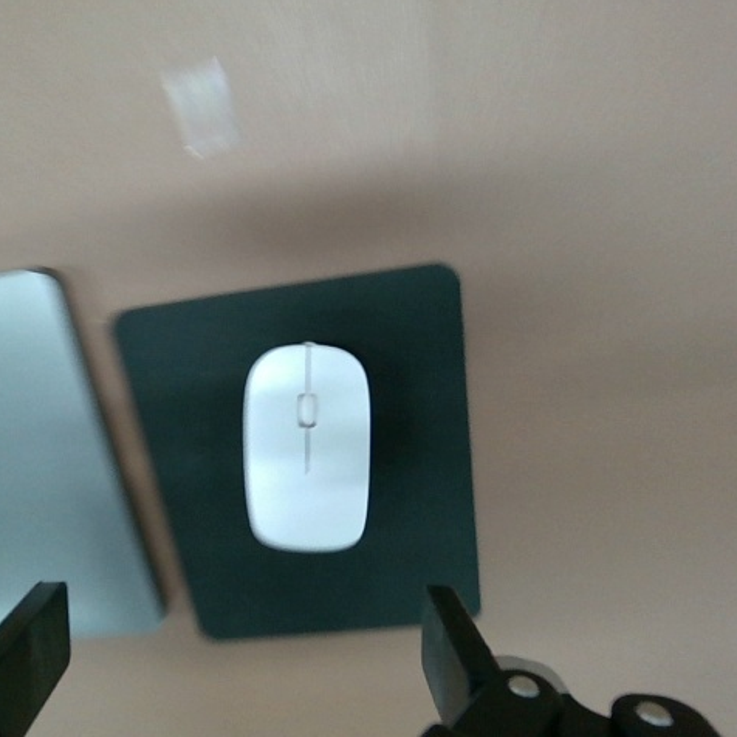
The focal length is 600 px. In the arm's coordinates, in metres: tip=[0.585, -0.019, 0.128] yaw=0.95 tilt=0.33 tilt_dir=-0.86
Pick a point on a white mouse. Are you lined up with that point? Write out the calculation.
White mouse: at (305, 411)
Spot straight below the gripper: (283, 400)
Gap right in the image ≈ 0.011 m
Gap up in the image ≈ -0.005 m
Image right, in the arm's axes = (cos(yaw), sin(yaw)) = (cos(0.95), sin(0.95)) = (0.582, 0.813)
Image up, in the arm's axes = (-sin(yaw), cos(yaw)) = (-0.813, 0.582)
Move = gap right * image right + gap up * image up = 0.011 * (0.582, 0.813) + (-0.005) * (-0.813, 0.582) = (0.010, 0.006) m
New position = tip + move = (0.585, -0.019) + (0.010, 0.006) = (0.595, -0.013) m
Length of the move = sqrt(0.010^2 + 0.006^2) = 0.012 m
Lined up (within 0.02 m)? 0.012 < 0.02, so yes
